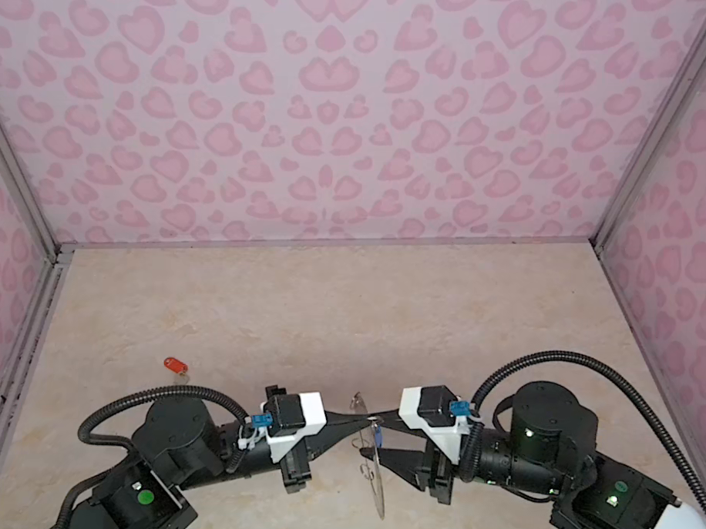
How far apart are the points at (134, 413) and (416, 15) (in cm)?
76.6
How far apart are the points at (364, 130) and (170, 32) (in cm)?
37.1
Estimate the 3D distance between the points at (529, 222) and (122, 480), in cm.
99.9
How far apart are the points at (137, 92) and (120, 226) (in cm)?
32.3
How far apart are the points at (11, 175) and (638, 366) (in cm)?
121.4
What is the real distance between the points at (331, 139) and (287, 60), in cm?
17.4
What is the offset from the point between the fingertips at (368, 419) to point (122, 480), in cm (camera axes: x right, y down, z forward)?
-24.4, 5.0, -4.3
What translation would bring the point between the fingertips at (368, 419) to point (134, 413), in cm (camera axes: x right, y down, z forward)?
-20.3, -3.7, -14.9
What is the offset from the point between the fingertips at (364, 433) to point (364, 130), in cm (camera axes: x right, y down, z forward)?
4.7, -45.7, 40.3
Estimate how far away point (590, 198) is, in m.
1.179
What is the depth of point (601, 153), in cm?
109.7
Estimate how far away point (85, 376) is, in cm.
104.0
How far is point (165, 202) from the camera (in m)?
1.179
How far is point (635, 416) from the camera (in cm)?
52.1
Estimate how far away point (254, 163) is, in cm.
111.6
